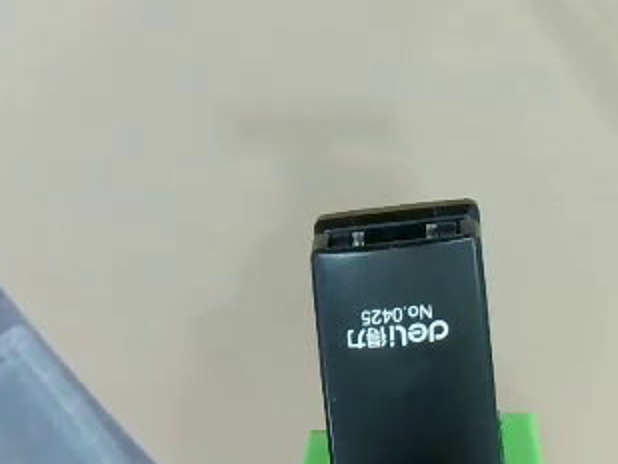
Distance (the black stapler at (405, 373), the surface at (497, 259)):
0.269 meters.
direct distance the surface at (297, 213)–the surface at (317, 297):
0.261 meters.
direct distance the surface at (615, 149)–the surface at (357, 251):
0.290 meters.
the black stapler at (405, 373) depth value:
0.114 meters.
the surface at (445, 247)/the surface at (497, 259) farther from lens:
The surface at (497, 259).
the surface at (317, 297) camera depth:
0.118 meters.
